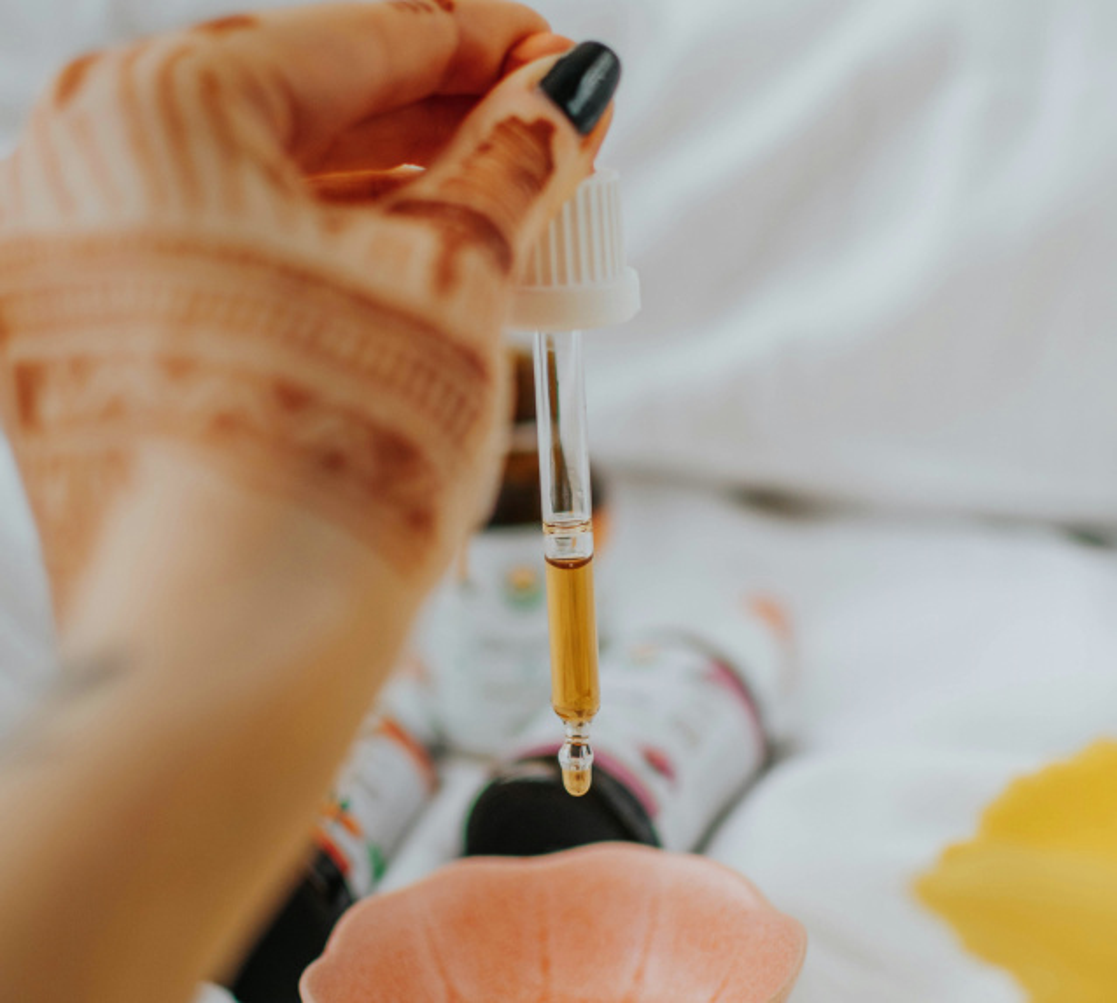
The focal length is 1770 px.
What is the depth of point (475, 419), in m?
0.203
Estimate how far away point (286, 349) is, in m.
0.196
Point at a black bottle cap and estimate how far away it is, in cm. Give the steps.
Position in the image: (552, 813)
Endpoints: (470, 814), (646, 813)
Size in the image = √((646 - 470)² + (814 - 813)²) = 176 px
Real size ≈ 3.0 cm
Depth = focal length × real size / size in the image = 1770 × 3.0 / 176 = 30.2 cm
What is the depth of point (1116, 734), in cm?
34.0
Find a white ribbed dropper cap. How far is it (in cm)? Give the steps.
Position in the image: (580, 265)
Endpoints: (554, 329), (615, 172)
Size in the image = √((615 - 554)² + (329 - 172)²) = 168 px
Real size ≈ 2.3 cm
Depth = focal length × real size / size in the image = 1770 × 2.3 / 168 = 24.2 cm
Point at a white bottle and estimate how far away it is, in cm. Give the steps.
Position in the image: (380, 786)
Endpoints: (347, 886), (417, 683)
Size in the image = √((417 - 347)² + (886 - 683)²) = 215 px
Real size ≈ 4.0 cm
Depth = focal length × real size / size in the image = 1770 × 4.0 / 215 = 32.9 cm
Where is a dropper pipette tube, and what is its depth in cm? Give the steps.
Position in the image: (568, 548)
Endpoints: (557, 335), (582, 793)
Size in the image = √((582 - 557)² + (793 - 335)²) = 459 px
Real size ≈ 6.7 cm
Depth = focal length × real size / size in the image = 1770 × 6.7 / 459 = 25.8 cm
